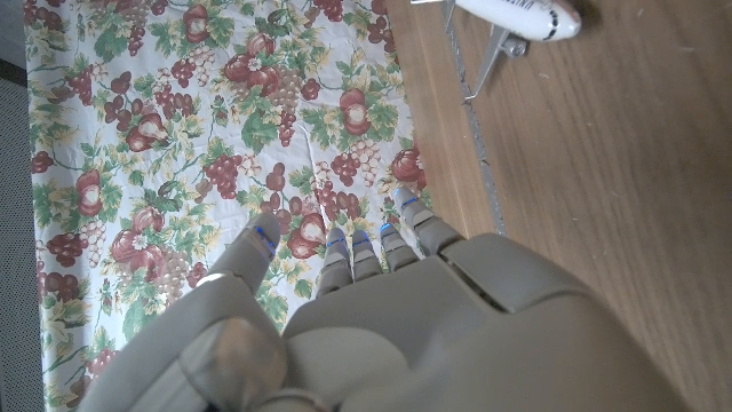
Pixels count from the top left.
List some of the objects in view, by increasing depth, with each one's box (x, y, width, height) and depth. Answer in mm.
white toy airplane: [444, 0, 137, 101]; 137 mm
floral fruit-print tablecloth: [24, 0, 405, 411]; 560 mm

